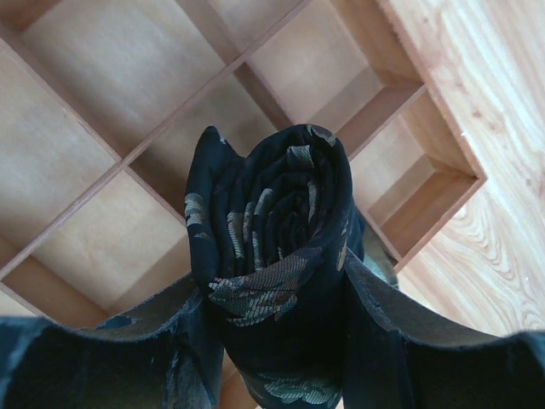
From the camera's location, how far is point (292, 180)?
0.137 m

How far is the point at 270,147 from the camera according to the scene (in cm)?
14.3

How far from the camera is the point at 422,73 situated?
0.226 metres

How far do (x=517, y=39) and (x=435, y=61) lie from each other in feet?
0.284

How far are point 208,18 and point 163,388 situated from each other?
19.3 cm

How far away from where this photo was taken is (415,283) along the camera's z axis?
1.060 feet

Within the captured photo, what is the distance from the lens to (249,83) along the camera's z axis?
0.223 meters

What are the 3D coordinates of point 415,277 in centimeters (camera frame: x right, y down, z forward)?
(12.7, 6.5, 32.1)

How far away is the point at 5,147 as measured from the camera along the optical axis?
21.1cm

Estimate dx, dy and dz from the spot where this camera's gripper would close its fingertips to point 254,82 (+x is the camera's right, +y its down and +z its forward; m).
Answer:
(-0.015, -0.089, 0.063)

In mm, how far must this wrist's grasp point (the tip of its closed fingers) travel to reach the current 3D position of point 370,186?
157

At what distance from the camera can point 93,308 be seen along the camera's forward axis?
23.6cm

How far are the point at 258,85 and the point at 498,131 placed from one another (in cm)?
23.3

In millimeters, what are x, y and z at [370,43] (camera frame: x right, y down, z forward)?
(67, -108, 246)

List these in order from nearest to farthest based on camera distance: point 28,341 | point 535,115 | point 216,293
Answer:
point 28,341
point 216,293
point 535,115

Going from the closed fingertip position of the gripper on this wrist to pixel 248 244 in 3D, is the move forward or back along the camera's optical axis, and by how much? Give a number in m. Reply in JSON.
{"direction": "back", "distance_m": 0.027}

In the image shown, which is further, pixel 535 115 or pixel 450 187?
pixel 535 115

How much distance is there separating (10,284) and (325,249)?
0.567ft

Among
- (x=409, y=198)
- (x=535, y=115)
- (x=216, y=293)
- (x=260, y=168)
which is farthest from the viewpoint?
(x=535, y=115)

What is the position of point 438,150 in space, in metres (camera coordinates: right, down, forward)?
(0.126, -0.041, 0.274)

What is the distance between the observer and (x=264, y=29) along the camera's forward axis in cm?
23.6

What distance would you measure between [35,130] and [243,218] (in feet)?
0.521

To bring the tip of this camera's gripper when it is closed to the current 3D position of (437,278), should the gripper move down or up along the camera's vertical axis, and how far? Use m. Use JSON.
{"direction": "down", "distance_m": 0.049}

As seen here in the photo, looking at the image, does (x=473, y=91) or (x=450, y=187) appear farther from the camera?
(x=473, y=91)

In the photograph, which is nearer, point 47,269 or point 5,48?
point 5,48

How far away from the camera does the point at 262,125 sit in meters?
0.251

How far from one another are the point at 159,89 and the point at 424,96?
16.9 centimetres
